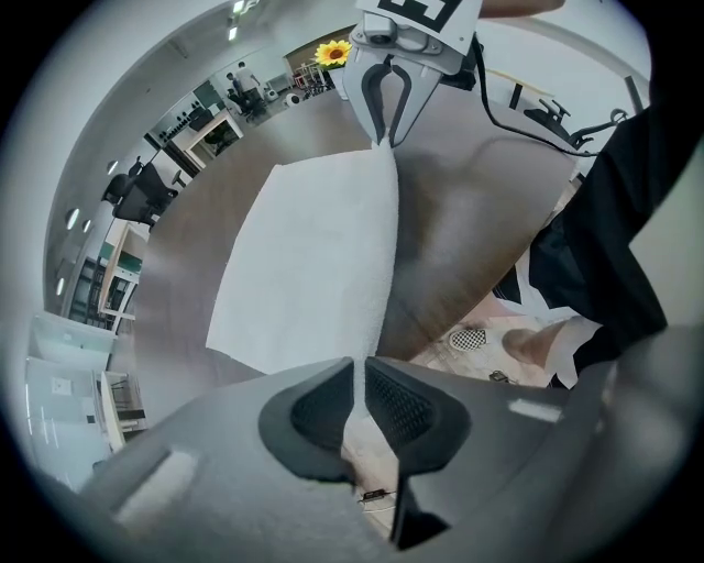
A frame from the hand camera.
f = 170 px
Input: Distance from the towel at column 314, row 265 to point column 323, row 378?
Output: ~10.4 cm
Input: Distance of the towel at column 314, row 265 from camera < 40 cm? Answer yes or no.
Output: yes
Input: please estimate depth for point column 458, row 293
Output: ~13.0 cm
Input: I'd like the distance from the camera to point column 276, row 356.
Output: ~14.7 cm
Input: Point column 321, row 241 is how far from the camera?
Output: ~15.9 cm
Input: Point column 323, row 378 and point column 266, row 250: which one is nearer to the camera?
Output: point column 323, row 378
